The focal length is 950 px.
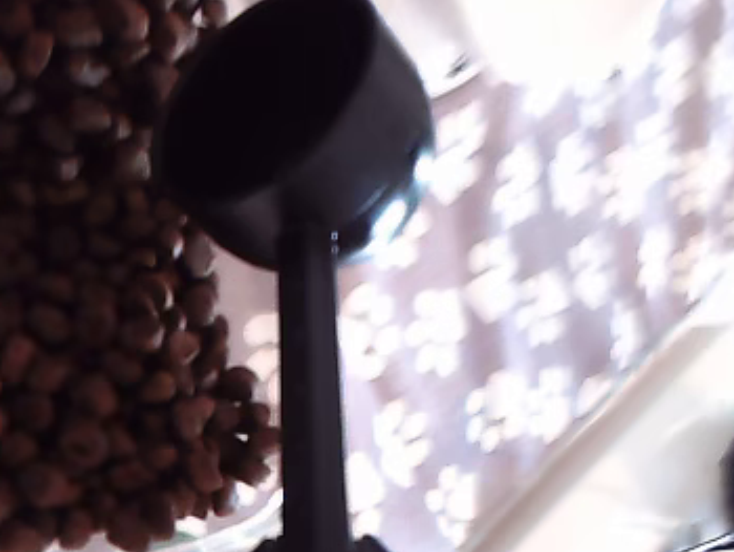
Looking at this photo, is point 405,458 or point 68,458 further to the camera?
point 405,458

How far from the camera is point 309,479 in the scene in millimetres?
122

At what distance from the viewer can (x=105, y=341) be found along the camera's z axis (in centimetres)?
18.8

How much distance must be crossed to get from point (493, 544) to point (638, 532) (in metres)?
0.112

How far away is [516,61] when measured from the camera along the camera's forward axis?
11.14 inches

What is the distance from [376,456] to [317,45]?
18.8cm

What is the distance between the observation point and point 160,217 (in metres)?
0.206

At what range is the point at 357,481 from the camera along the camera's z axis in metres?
0.315

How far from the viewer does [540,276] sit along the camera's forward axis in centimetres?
40.1

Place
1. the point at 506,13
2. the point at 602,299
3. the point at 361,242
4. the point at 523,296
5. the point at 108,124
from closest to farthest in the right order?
the point at 361,242 < the point at 108,124 < the point at 506,13 < the point at 523,296 < the point at 602,299

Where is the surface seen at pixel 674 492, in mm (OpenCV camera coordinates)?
(153, 109, 484)

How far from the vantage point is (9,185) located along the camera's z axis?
19.0 centimetres

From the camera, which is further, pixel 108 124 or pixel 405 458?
pixel 405 458

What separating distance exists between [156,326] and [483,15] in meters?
0.133

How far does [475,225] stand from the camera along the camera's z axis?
1.199ft

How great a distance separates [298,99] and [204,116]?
0.66 inches

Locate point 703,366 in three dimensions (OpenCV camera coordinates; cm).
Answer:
(17.8, 4.9, 52.1)

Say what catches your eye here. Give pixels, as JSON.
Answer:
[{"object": "black plastic measuring spoon", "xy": [292, 139]}]
